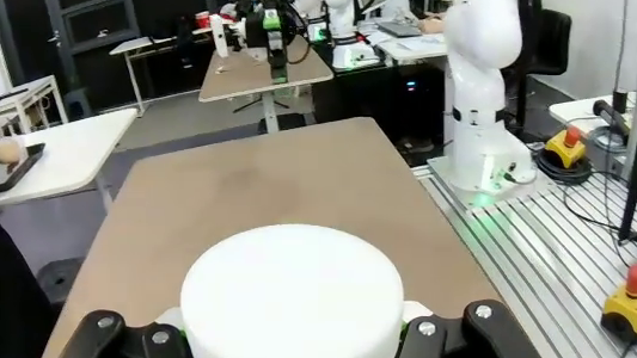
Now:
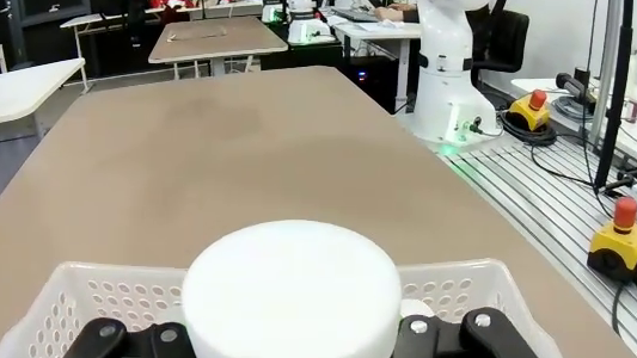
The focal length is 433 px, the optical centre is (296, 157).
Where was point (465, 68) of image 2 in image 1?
[497, 119]
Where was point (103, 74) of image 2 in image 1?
[158, 93]
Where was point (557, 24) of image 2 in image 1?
[601, 18]
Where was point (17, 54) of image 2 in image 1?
[70, 81]
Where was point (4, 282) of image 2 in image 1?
out of view
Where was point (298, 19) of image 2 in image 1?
[341, 45]
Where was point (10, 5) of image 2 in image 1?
[58, 34]
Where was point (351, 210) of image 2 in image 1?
hidden
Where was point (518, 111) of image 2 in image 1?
[553, 149]
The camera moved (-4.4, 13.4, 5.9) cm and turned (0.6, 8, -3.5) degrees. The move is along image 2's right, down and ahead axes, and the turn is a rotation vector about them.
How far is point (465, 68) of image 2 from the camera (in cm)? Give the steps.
Match in image 1: (497, 119)
Lens distortion: too large to triangulate
Depth by eye ≈ 82.8 cm
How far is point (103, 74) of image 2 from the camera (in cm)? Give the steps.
Match in image 1: (158, 93)
Lens distortion: too large to triangulate
Depth by eye ≈ 415.6 cm
